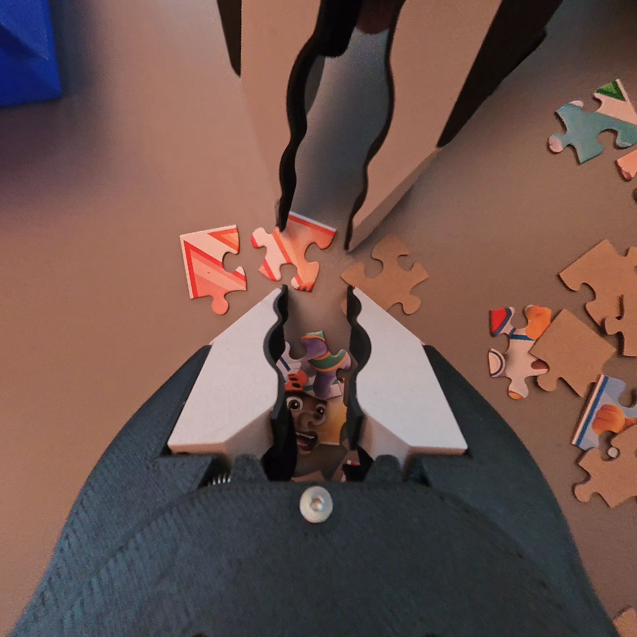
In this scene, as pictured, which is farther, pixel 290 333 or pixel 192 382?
pixel 290 333

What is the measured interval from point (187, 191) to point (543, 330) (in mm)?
220

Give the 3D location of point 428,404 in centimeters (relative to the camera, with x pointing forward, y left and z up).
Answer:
(7.2, -3.0, -2.3)

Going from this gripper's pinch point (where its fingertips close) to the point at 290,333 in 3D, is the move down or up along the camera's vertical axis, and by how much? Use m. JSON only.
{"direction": "down", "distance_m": 0.024}

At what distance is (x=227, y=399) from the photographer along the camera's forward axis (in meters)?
0.074

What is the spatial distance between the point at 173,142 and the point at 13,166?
9.5 cm

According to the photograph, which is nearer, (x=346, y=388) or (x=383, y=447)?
(x=383, y=447)

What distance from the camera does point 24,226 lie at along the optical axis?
0.514ft

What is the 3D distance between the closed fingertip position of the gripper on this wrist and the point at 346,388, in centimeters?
5.9

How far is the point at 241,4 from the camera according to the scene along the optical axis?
0.082 metres

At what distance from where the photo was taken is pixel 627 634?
0.151 metres

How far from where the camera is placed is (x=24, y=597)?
15.7cm

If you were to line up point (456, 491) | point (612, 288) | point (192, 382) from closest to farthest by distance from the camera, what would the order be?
point (456, 491) < point (192, 382) < point (612, 288)

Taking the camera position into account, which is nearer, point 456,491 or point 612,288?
point 456,491

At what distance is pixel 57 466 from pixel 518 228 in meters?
0.300

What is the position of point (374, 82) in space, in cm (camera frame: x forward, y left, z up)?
(15.4, -3.2, 13.6)

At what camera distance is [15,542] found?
0.515 ft

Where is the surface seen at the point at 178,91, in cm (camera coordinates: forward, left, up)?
(15.5, 8.1, 13.2)

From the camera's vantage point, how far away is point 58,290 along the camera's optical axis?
15.7cm

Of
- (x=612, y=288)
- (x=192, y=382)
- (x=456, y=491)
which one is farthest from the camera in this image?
(x=612, y=288)

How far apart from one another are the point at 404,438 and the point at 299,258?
0.378 ft

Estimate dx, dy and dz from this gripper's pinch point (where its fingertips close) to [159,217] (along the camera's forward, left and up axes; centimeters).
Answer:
(0.4, 9.3, 4.4)

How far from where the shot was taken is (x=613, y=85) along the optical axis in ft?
0.493

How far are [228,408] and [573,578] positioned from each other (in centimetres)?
7.4

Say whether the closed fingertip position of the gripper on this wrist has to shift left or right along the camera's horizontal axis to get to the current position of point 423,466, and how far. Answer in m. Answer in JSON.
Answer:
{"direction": "right", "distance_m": 0.023}

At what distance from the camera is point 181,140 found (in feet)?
0.510

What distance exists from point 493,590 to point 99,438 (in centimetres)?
19.6
